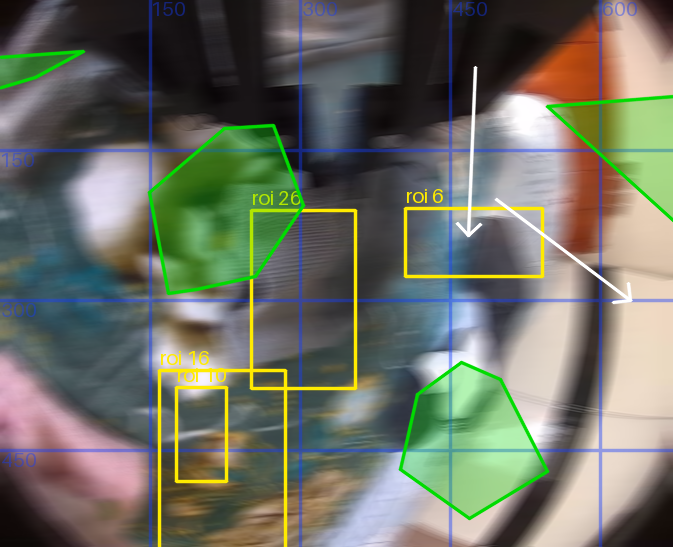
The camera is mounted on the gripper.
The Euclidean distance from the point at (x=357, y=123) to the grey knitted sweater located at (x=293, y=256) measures 5.7 centimetres.
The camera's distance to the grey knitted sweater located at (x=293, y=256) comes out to 10.4 centimetres.
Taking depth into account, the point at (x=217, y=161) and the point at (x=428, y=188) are 16.0 centimetres apart.
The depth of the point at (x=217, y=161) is 10.7 centimetres.
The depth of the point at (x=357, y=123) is 7.4 centimetres.
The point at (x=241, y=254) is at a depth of 10.5 centimetres.
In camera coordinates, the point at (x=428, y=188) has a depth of 19.7 centimetres.
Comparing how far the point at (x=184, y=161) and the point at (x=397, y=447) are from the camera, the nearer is the point at (x=184, y=161).
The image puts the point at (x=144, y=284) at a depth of 8.9 centimetres.
